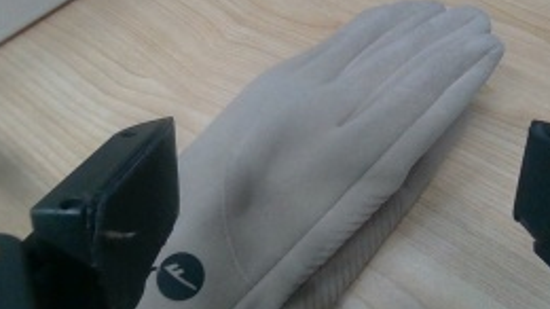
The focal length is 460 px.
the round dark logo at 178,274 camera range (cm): 15
